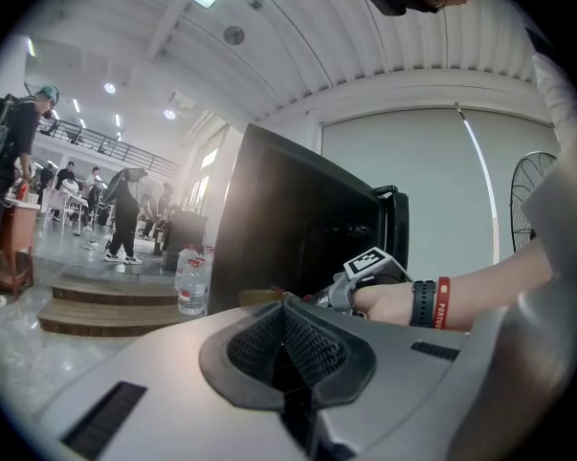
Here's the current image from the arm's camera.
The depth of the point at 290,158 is 0.26 m.
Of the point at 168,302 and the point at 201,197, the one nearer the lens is the point at 168,302.
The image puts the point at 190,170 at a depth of 3.81 m.
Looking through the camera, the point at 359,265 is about 0.22 m away.
